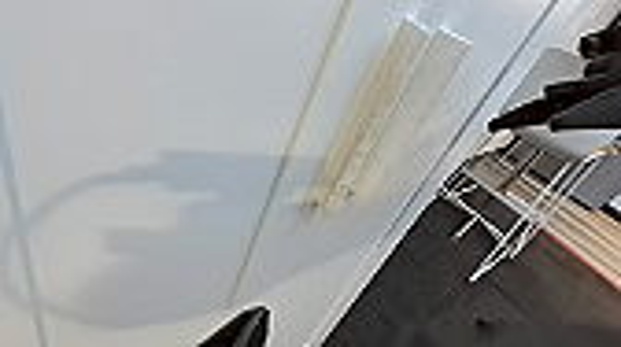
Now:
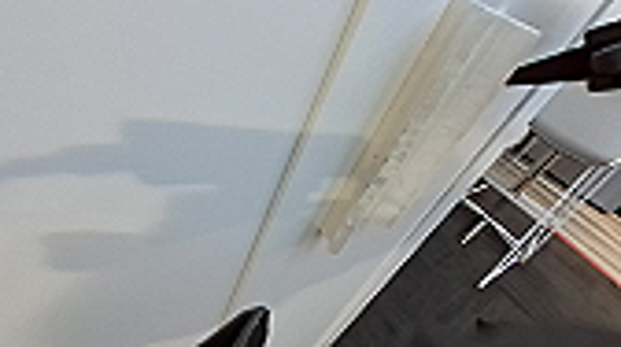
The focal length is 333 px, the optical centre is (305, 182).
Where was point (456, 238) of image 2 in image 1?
[447, 235]
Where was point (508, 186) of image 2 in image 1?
[496, 185]
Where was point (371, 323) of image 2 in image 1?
[367, 315]
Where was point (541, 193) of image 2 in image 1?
[525, 190]
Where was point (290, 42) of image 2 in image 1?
[291, 53]
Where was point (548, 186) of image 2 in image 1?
[531, 182]
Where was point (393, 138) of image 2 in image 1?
[367, 122]
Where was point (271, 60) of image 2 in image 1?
[279, 65]
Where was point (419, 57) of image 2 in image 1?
[383, 62]
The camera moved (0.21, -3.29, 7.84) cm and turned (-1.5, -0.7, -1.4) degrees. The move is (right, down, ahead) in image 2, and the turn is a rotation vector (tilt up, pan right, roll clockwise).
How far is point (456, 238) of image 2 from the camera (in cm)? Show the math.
Match in image 1: (447, 235)
Lens distortion: small
Corrected for the turn = (447, 235) rotated by (1.5, 0.7, 1.4) degrees = (450, 230)
Parallax in y = 230 − 238 = -8 px, too small to triangulate
Depth ≈ 193.8 cm
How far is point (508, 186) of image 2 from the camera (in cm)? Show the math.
Match in image 1: (496, 185)
Lens distortion: small
Corrected for the turn = (496, 185) rotated by (1.5, 0.7, 1.4) degrees = (501, 181)
Parallax in x = 501 − 508 = -7 px, too small to triangulate
Depth ≈ 198.8 cm
